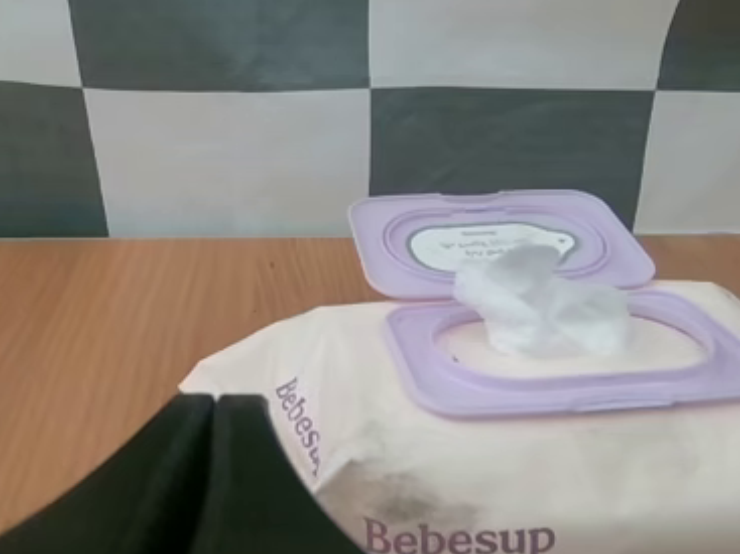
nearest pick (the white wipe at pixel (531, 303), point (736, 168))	white wipe at pixel (531, 303)
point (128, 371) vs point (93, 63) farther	point (93, 63)
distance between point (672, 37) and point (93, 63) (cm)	30.5
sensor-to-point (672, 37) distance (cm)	41.7
